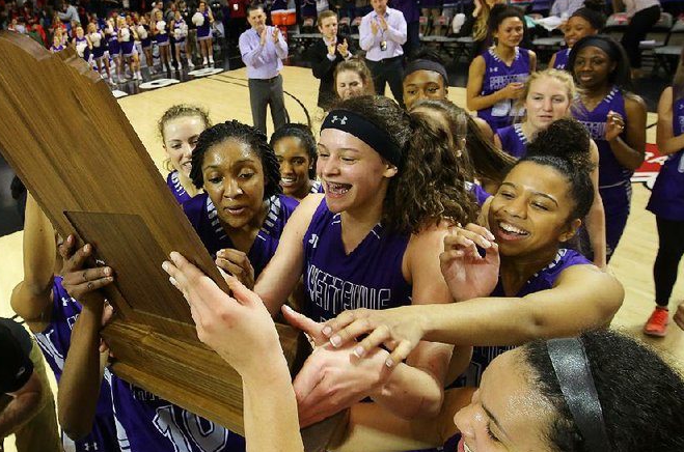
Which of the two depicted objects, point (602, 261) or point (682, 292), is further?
point (682, 292)

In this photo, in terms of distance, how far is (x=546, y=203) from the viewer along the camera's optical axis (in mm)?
1667

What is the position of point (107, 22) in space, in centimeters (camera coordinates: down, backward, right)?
(-491, -1402, -563)

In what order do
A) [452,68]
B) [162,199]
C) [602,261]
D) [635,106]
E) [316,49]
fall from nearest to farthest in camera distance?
[162,199], [602,261], [635,106], [316,49], [452,68]

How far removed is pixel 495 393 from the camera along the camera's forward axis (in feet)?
3.04

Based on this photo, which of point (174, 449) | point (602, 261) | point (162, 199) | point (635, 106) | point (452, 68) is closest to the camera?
point (162, 199)

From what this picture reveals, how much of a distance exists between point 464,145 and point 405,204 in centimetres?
85

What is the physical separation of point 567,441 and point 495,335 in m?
0.38

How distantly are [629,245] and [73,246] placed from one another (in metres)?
4.15

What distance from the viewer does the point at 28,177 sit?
2.78 feet

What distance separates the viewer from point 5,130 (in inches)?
29.8

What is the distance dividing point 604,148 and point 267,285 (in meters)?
2.19

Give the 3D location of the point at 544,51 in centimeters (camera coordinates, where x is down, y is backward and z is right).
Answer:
(-296, -950, 343)

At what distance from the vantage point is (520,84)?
12.4 feet

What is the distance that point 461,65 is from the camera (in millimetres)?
11124

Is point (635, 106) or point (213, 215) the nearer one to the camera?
point (213, 215)

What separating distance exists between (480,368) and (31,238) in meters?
1.30

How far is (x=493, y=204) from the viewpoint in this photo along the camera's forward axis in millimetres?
1750

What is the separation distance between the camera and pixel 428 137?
5.46 feet

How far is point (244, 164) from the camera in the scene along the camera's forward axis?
6.41ft

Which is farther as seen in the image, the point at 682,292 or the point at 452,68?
the point at 452,68

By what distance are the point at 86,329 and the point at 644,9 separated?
9110 mm

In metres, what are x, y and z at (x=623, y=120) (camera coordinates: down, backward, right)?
(-0.57, -3.02, 1.53)
